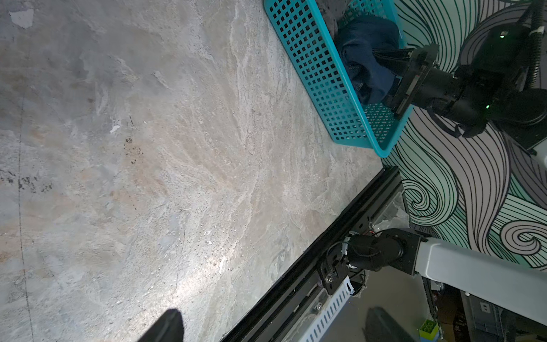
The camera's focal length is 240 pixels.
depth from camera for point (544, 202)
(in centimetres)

49.4 cm

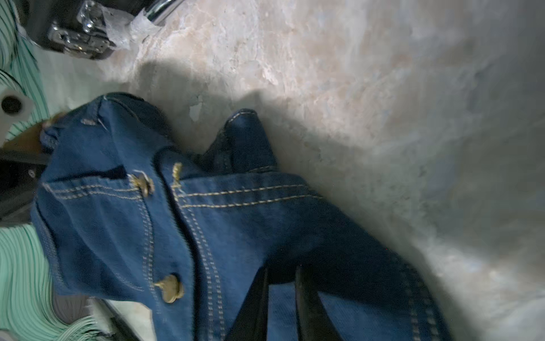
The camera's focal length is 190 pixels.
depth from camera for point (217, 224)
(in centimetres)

10.5 cm

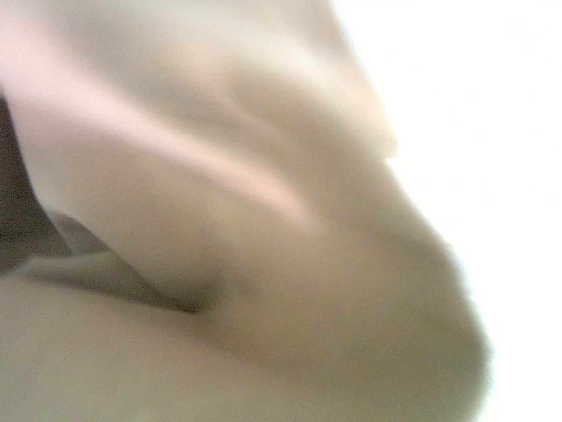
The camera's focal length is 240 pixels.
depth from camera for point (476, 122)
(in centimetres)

13.8 cm

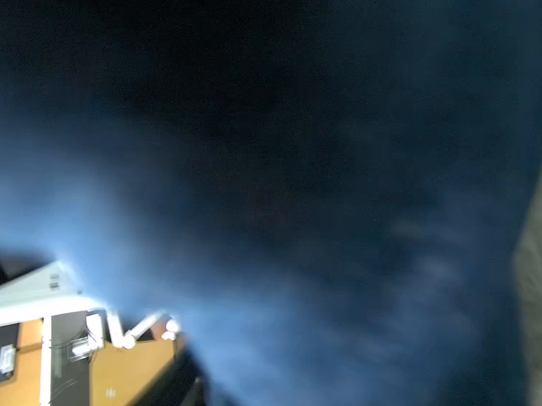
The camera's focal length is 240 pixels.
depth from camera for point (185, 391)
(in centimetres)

7.3 cm

